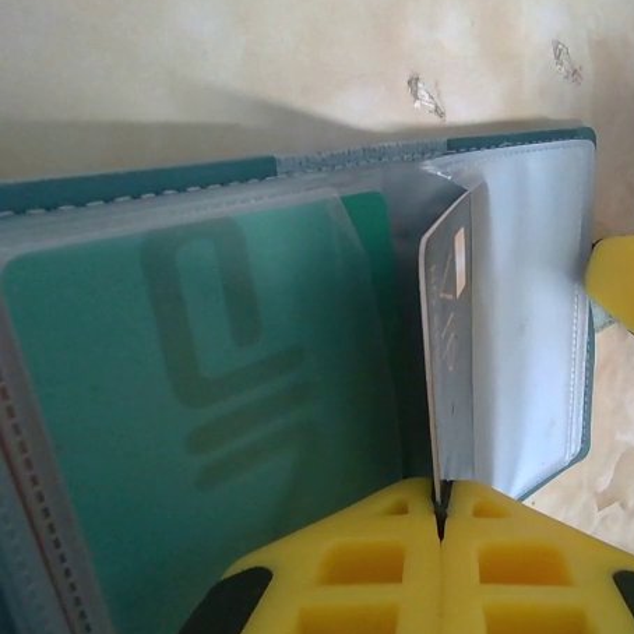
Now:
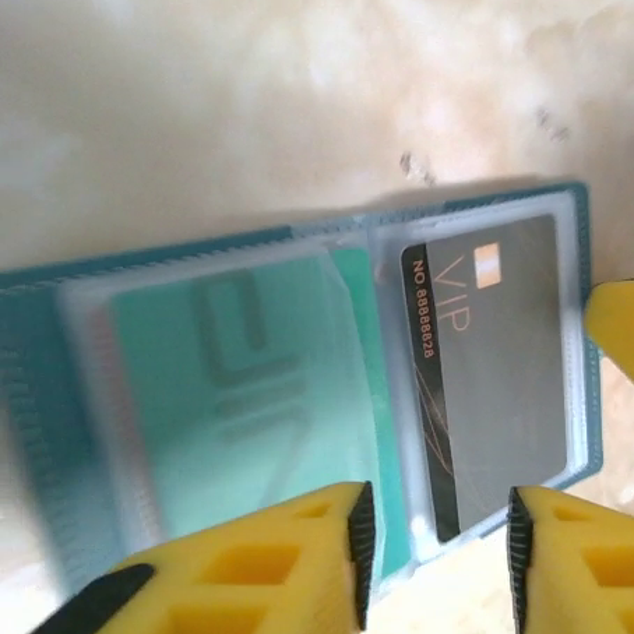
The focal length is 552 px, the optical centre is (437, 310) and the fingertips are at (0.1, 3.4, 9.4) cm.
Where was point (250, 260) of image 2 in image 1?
[233, 205]
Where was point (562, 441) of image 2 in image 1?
[561, 427]
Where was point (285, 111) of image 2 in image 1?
out of view
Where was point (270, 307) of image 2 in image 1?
[261, 276]
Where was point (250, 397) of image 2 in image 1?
[237, 415]
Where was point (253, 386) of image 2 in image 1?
[241, 398]
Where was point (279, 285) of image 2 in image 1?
[276, 243]
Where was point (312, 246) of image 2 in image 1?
[315, 187]
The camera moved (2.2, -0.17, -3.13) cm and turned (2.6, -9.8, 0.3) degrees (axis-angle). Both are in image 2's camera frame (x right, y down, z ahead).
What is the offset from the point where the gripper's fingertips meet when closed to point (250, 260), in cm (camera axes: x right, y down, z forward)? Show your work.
Same point in image 1: (233, 205)
Lens distortion: small
With the camera's turn undone = (233, 205) rotated by (-2.6, 9.8, -0.3) degrees = (336, 236)
Shift in x = 336 − 250 = 86 px
Pixels from centre = 336 − 437 = -101 px
Depth = (focal length × move right − pixels from centre × move ahead) / shift = (552 × 2.2 − (-101) × (-3.13)) / 86 = (1214.4 − 316.13) / 86 = 898.27 / 86 = 10.4 cm
Right of the camera = (x − centre x) × depth / focal length = (250 − 437) × 10.4 / 552 = -3.5 cm
Down from the camera = (y − centre y) × depth / focal length = (260 − 310) × 10.4 / 552 = -0.9 cm
Offset = (right, down, depth) − fingertips = (-3.5, -0.9, 10.4) − (0.1, 3.4, 9.4) = (-3.6, -4.3, 1.0) cm
Is that point where the fingertips would close? no
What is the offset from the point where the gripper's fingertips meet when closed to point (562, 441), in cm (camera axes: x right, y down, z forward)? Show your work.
Same point in image 1: (561, 427)
Lens distortion: small
With the camera's turn undone = (561, 427) rotated by (-2.6, 9.8, -0.3) degrees = (668, 460)
Shift in x = 668 − 562 = 106 px
Pixels from centre = 668 − 437 = 231 px
Depth = (focal length × move right − pixels from centre × move ahead) / shift = (552 × 2.2 − 231 × (-3.13)) / 106 = (1214.4 − (-723.03)) / 106 = 1937.43 / 106 = 18.3 cm
Right of the camera = (x − centre x) × depth / focal length = (562 − 437) × 18.3 / 552 = 4.1 cm
Down from the camera = (y − centre y) × depth / focal length = (441 − 310) × 18.3 / 552 = 4.3 cm
Offset = (right, down, depth) − fingertips = (4.1, 4.3, 18.3) − (0.1, 3.4, 9.4) = (4.0, 0.9, 8.9) cm
Is that point where the fingertips would close? no
